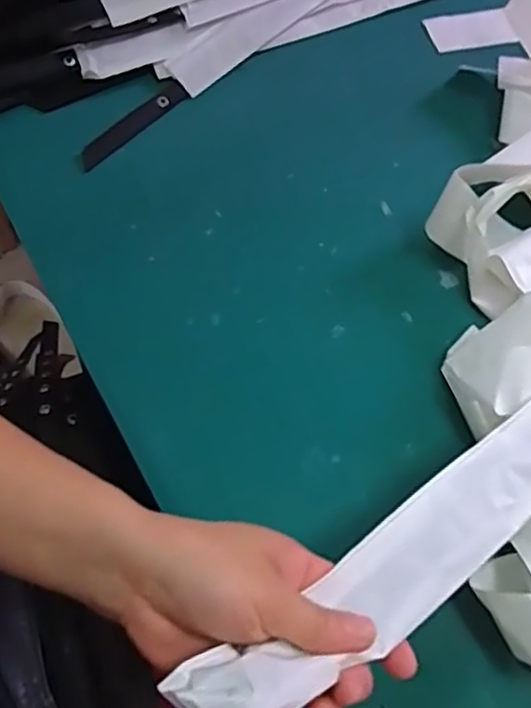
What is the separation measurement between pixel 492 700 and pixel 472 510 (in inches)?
4.76

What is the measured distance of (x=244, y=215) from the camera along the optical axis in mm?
519

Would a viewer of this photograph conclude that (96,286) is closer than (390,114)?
Yes

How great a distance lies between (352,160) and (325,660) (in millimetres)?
391

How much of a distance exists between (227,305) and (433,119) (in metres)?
0.276

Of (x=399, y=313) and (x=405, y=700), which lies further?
(x=399, y=313)

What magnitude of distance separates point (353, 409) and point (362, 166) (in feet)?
0.714

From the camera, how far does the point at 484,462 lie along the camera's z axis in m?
0.401

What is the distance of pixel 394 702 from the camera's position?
42.1 centimetres

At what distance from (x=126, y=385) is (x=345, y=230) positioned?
0.219 m

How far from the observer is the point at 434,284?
1.723 feet

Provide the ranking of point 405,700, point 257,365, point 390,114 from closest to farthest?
point 405,700
point 257,365
point 390,114

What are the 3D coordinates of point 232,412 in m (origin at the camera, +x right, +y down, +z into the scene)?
(-0.025, 0.038, 0.458)

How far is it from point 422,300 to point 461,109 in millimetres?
208

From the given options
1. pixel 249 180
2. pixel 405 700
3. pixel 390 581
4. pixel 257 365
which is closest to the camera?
pixel 390 581

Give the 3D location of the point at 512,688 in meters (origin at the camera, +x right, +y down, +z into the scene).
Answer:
(0.135, 0.185, 0.431)

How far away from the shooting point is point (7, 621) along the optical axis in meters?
0.438

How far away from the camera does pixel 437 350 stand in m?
0.501

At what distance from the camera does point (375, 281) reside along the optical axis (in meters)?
0.517

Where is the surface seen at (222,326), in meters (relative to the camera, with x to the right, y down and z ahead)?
(-0.033, -0.023, 0.480)

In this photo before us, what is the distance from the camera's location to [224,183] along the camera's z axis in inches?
20.69

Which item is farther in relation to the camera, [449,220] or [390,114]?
[390,114]

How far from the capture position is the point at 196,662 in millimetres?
294
